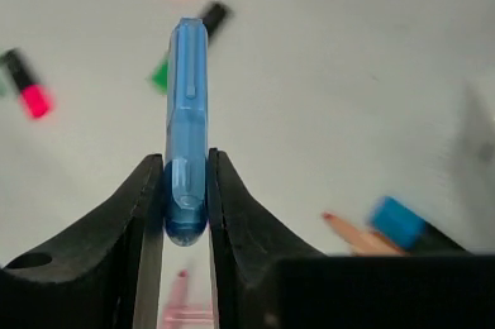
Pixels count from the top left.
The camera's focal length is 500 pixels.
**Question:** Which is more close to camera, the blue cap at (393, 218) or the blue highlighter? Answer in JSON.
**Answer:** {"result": "blue highlighter"}

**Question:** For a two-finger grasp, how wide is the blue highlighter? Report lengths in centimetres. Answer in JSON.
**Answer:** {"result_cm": 1.1}

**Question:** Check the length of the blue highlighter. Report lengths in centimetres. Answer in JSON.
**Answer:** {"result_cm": 6.7}

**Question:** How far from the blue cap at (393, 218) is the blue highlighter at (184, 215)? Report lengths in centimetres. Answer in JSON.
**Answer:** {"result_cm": 28.5}

